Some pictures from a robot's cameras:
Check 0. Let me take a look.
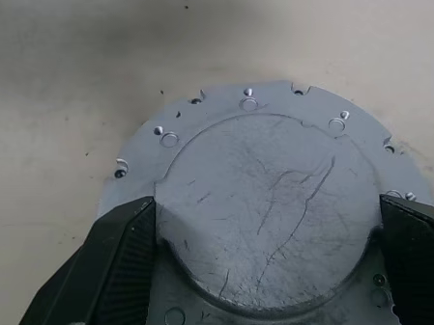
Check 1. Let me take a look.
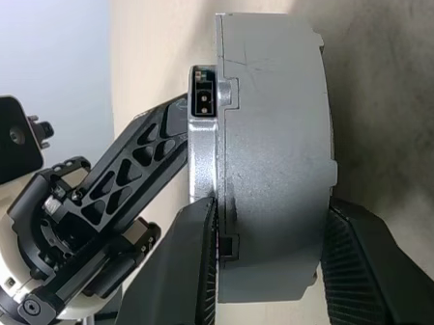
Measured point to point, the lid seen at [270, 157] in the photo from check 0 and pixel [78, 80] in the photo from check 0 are 10 centimeters apart.
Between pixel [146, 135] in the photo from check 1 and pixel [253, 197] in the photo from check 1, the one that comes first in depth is pixel [253, 197] in the photo from check 1.
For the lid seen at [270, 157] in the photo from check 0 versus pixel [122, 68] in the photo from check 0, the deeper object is pixel [122, 68] in the photo from check 0.
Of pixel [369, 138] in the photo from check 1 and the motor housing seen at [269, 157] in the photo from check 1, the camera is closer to the motor housing seen at [269, 157] in the photo from check 1.
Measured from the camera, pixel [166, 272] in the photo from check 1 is 7 centimeters away.
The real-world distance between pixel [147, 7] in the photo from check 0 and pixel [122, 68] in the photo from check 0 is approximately 4 centimeters.
